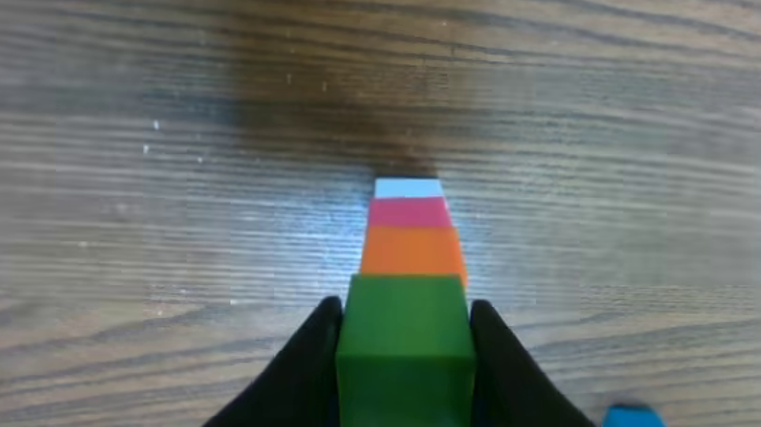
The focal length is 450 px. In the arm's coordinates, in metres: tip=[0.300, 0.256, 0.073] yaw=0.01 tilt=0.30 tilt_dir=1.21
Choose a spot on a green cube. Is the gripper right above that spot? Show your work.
Green cube: pixel (405, 333)
Going straight down, the gripper lands at: (407, 318)
Gap right in the image ≈ -0.001 m
Gap up in the image ≈ 0.004 m
Image right, in the arm's axes = (cos(yaw), sin(yaw)) = (cos(0.01), sin(0.01)) = (1.000, 0.010)
Image up, in the arm's axes = (-sin(yaw), cos(yaw)) = (-0.010, 1.000)
Move = gap right × image right + gap up × image up = -0.001 × (1.000, 0.010) + 0.004 × (-0.010, 1.000) = (-0.001, 0.004) m
Target = tip + move = (0.300, 0.256) + (-0.001, 0.004) = (0.299, 0.260) m
Length of the move = √((-0.001)² + 0.004²) = 0.004 m
Lined up (within 0.02 m)? 0.004 < 0.02, so yes
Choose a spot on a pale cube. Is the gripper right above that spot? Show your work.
Pale cube: pixel (408, 188)
Going straight down, the gripper lands at: (407, 318)
Gap right in the image ≈ 0.004 m
Gap up in the image ≈ 0.004 m
Image right, in the arm's axes = (cos(yaw), sin(yaw)) = (cos(0.01), sin(0.01)) = (1.000, 0.010)
Image up, in the arm's axes = (-sin(yaw), cos(yaw)) = (-0.010, 1.000)
Move = gap right × image right + gap up × image up = 0.004 × (1.000, 0.010) + 0.004 × (-0.010, 1.000) = (0.004, 0.004) m
Target = tip + move = (0.300, 0.256) + (0.004, 0.004) = (0.304, 0.260) m
Length of the move = √(0.004² + 0.004²) = 0.006 m
Lined up (within 0.02 m)? 0.006 < 0.02, so yes
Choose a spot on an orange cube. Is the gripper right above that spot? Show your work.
Orange cube: pixel (415, 253)
Going straight down, the gripper lands at: (407, 318)
Gap right in the image ≈ 0.003 m
Gap up in the image ≈ 0.004 m
Image right, in the arm's axes = (cos(yaw), sin(yaw)) = (cos(0.01), sin(0.01)) = (1.000, 0.010)
Image up, in the arm's axes = (-sin(yaw), cos(yaw)) = (-0.010, 1.000)
Move = gap right × image right + gap up × image up = 0.003 × (1.000, 0.010) + 0.004 × (-0.010, 1.000) = (0.003, 0.004) m
Target = tip + move = (0.300, 0.256) + (0.003, 0.004) = (0.303, 0.260) m
Length of the move = √(0.003² + 0.004²) = 0.005 m
Lined up (within 0.02 m)? 0.005 < 0.02, so yes
